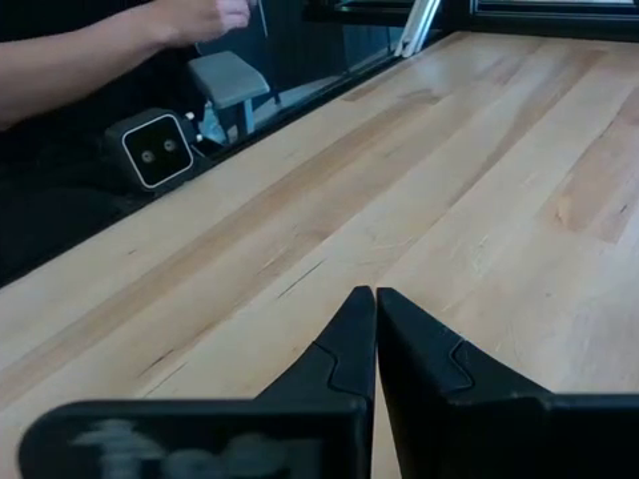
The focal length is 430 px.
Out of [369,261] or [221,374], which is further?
[369,261]

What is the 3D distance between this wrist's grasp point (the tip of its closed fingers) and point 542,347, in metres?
0.102

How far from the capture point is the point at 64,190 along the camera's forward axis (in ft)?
1.854

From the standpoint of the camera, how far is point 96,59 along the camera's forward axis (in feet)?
1.520

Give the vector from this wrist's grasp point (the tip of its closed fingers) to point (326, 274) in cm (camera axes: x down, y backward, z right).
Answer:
(0.0, -11.8, -1.2)

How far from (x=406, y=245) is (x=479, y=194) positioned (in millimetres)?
65

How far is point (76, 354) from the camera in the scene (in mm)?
211

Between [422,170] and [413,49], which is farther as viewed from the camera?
[413,49]

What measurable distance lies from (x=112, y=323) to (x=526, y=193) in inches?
9.54

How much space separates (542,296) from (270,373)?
0.415 feet

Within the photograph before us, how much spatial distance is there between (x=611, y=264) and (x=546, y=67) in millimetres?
288

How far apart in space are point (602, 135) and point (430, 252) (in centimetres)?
17.6

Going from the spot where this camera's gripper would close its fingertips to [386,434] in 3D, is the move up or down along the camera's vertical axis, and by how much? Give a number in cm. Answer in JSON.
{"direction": "down", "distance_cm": 5.3}

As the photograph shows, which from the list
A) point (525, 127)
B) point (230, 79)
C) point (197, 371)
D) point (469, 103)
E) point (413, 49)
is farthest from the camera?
point (230, 79)

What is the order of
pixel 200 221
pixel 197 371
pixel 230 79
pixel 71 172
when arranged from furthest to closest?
1. pixel 230 79
2. pixel 71 172
3. pixel 200 221
4. pixel 197 371

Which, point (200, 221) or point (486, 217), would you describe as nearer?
point (486, 217)

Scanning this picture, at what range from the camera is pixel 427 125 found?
13.66 inches

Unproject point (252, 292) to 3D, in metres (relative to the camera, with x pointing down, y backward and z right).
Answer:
(0.027, -0.226, -0.034)

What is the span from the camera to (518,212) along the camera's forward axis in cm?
24.3

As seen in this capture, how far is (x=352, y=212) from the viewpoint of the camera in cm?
26.8

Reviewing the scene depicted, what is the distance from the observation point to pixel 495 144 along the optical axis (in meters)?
0.307

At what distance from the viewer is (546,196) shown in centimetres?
25.0

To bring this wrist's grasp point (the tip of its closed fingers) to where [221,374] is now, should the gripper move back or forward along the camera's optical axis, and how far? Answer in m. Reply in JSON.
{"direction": "forward", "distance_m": 0.079}

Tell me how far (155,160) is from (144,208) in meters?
0.035

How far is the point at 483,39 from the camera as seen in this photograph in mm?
506

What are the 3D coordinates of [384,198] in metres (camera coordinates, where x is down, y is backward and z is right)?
(-0.026, -0.274, 0.041)

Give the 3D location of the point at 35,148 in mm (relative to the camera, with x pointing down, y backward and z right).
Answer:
(-119, -580, -370)
